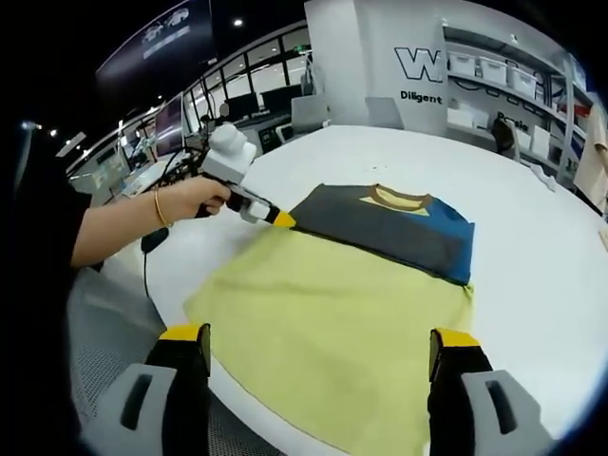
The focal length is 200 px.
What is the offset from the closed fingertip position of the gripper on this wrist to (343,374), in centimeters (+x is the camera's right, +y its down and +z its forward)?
(1.7, 8.4, 4.0)

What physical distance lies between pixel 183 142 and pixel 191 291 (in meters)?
0.534

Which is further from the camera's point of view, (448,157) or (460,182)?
(448,157)

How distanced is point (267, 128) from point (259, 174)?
1.728 metres

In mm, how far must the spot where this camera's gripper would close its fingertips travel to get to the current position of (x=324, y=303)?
112

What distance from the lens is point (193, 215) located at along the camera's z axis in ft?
0.820

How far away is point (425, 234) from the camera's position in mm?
291

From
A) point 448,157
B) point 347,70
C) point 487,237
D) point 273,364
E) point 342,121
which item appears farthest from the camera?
point 342,121

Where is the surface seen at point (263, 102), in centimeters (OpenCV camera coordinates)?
(-98.1, -254.7, 303.3)

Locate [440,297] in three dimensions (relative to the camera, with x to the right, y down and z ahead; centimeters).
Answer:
(15.8, 7.6, 21.1)

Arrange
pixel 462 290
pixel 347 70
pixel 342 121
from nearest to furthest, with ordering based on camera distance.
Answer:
pixel 462 290, pixel 347 70, pixel 342 121

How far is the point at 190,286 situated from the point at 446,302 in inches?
15.21

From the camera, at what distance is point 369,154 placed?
609 millimetres

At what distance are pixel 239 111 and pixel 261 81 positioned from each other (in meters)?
1.524

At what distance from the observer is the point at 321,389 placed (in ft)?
0.519

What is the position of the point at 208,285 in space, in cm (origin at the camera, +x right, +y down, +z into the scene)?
(-17.0, 7.5, 27.9)

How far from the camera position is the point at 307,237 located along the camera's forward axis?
333 millimetres

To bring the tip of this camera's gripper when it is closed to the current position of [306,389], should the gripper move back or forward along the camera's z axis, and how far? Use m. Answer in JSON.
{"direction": "forward", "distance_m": 0.033}

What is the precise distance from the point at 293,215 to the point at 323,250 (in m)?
0.108

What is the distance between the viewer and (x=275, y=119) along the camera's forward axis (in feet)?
6.452

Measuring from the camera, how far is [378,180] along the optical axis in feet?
1.511

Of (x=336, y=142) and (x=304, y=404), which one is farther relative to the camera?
(x=336, y=142)

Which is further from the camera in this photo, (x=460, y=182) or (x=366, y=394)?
(x=460, y=182)

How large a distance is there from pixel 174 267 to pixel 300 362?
31.1cm

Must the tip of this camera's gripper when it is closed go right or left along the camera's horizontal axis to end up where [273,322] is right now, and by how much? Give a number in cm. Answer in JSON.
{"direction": "left", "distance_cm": 6.3}

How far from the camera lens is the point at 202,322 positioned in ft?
0.754

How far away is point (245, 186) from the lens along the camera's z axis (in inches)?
21.25
